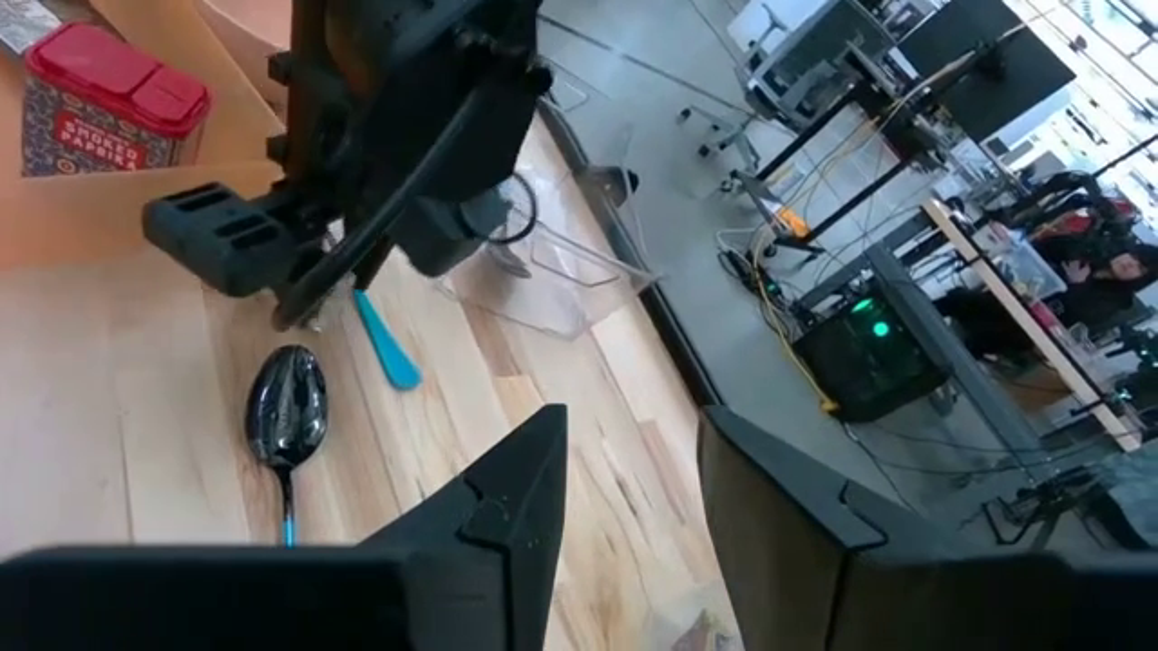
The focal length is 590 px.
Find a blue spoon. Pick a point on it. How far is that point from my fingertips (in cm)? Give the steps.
Where the fingertips would meet: at (636, 430), depth ≈ 10.9 cm
Blue spoon: at (400, 369), depth ≈ 38.9 cm
Forward = object depth − fingertip depth = 38.9 − 10.9 = 28.0 cm
Right of the fingertips ≈ -12.9 cm
Down from the fingertips ≈ 0.8 cm
Straight-line distance = √(forward² + right² + down²) = √(28.0² + (-12.9)² + 0.8²) = 30.8 cm
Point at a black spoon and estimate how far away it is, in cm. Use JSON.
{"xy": [286, 413], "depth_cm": 30.7}
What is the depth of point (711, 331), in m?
2.615
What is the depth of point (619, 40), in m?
3.994
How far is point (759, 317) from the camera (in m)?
2.966
